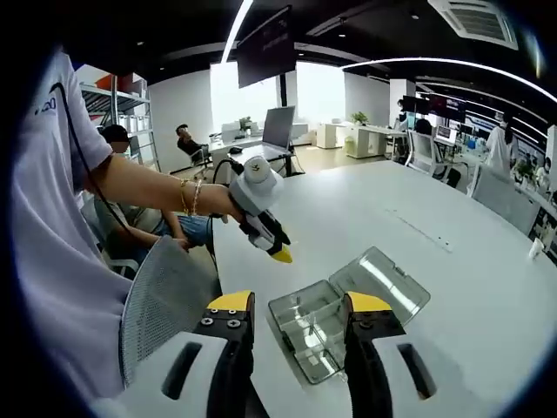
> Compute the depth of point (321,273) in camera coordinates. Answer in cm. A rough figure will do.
Roughly 40 cm
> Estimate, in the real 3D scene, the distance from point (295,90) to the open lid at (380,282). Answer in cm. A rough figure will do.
Roughly 510 cm
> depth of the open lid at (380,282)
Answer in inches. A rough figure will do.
Roughly 11 in
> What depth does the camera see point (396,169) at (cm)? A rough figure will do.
Roughly 104 cm
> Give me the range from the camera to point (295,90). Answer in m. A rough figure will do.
Roughly 4.13 m
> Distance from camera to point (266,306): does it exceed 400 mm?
No
